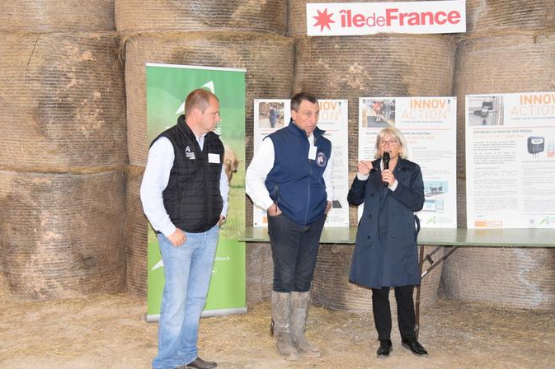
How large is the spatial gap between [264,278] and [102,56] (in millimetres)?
2207

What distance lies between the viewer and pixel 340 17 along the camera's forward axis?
5.41 m

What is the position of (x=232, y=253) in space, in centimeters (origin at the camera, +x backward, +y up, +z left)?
(-543, -51, 34)

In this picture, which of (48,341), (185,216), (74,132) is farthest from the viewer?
(74,132)

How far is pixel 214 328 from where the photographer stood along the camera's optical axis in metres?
5.23

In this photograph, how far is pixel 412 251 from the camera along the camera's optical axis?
4.47 metres

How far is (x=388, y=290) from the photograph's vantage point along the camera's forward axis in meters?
4.54

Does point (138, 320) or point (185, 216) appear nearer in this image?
point (185, 216)

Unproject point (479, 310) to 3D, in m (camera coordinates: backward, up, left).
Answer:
(-5.67, -0.97, -1.56)

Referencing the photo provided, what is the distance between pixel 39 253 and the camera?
5849mm

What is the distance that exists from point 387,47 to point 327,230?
1426mm

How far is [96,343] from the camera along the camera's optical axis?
16.0 ft

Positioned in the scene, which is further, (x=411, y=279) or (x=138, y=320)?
(x=138, y=320)

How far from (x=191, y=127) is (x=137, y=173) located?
2.02 meters

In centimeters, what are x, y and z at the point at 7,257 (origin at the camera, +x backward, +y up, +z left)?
(-588, -58, 216)

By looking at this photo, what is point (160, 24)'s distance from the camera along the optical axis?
5583mm

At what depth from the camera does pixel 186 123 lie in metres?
4.02

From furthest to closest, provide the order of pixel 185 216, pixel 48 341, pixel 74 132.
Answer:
pixel 74 132 > pixel 48 341 > pixel 185 216

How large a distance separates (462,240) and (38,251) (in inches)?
129

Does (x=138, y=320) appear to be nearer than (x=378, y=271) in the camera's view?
No

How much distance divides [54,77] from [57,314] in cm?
183

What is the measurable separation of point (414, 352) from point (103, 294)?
2719 millimetres

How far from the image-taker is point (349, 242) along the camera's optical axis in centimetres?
486
